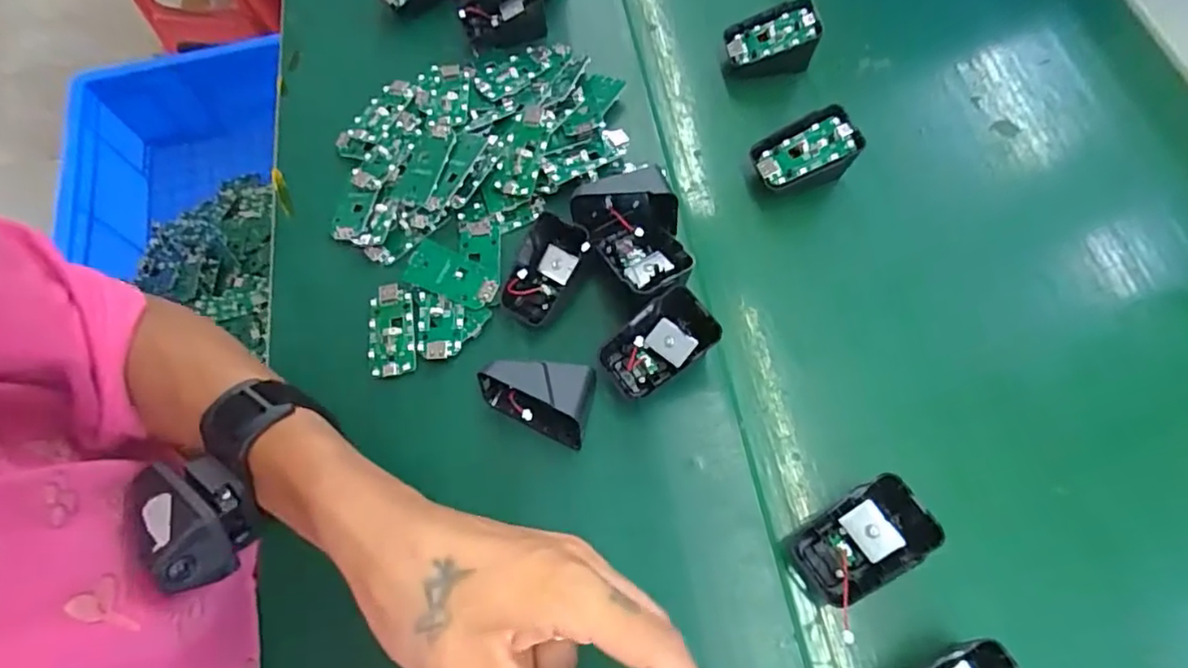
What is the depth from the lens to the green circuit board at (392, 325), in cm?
40.8
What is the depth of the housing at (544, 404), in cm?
36.9
